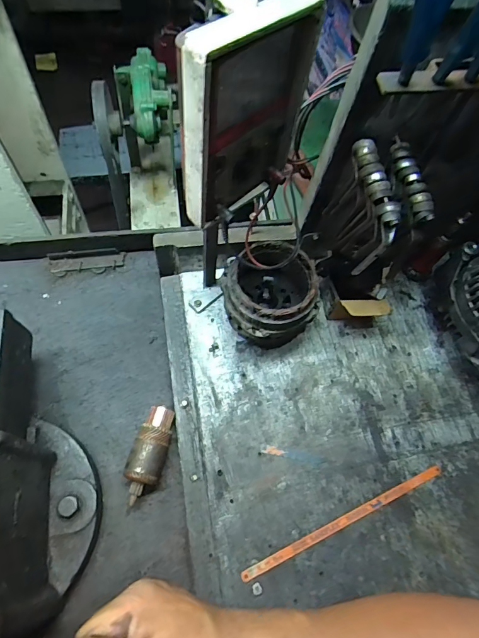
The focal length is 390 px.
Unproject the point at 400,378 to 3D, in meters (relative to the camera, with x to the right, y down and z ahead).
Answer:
(0.253, 0.094, 0.610)

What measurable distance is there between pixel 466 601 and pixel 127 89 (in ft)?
2.749

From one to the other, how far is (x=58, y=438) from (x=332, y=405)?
1.270 feet

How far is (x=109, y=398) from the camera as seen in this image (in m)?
0.585

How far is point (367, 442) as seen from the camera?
56.2 centimetres

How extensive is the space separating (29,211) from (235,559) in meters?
0.681

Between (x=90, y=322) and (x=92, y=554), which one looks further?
(x=90, y=322)

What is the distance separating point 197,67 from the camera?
0.830 feet

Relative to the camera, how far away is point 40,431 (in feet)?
1.710

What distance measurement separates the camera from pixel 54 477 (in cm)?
49.9

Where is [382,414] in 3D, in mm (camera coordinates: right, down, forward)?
(214, 144, 583)

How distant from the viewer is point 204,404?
0.564 m

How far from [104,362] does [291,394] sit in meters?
0.295

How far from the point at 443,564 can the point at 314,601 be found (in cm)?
17.6

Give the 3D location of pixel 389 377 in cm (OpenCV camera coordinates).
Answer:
(23.5, 9.2, 60.7)

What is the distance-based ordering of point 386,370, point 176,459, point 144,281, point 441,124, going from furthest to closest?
point 144,281 > point 386,370 > point 176,459 > point 441,124

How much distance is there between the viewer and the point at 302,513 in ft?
1.681

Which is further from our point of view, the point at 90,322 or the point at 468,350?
the point at 90,322

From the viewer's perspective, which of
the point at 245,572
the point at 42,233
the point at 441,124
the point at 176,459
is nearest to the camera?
the point at 441,124

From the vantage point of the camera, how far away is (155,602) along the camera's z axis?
28.1 centimetres

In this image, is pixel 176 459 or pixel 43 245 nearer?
pixel 176 459

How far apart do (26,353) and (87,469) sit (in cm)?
17.7

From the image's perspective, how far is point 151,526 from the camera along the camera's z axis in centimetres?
51.0
